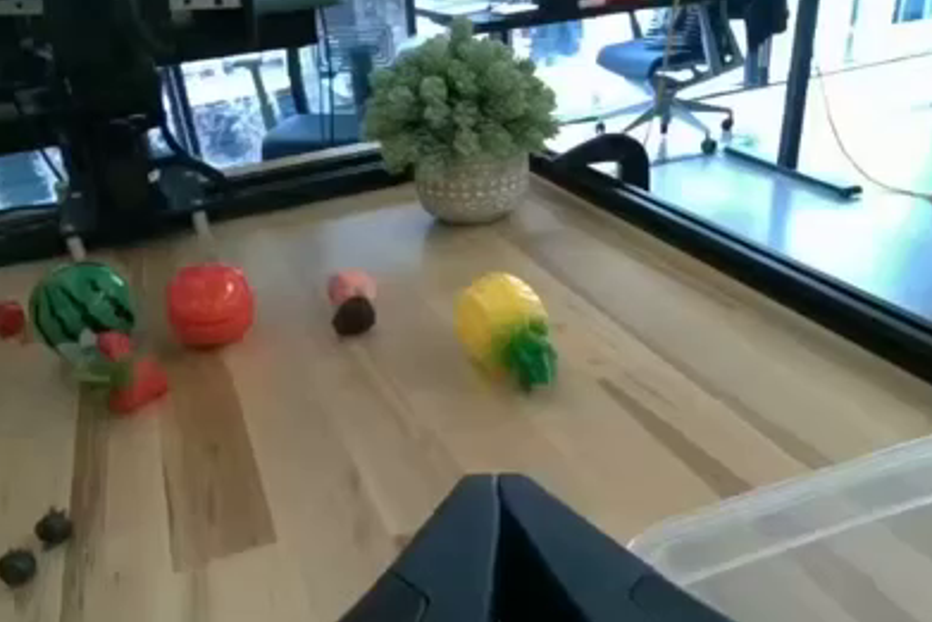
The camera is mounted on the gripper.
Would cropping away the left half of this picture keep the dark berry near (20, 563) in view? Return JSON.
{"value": "no"}
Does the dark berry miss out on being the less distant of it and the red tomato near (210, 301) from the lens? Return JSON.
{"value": "no"}
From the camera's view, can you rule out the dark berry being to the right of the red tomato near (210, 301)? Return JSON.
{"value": "yes"}
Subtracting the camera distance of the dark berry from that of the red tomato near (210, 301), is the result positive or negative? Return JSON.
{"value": "positive"}
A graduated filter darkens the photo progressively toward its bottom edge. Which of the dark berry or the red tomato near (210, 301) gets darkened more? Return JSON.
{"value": "the dark berry"}
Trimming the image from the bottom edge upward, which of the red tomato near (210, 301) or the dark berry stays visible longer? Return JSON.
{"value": "the red tomato"}
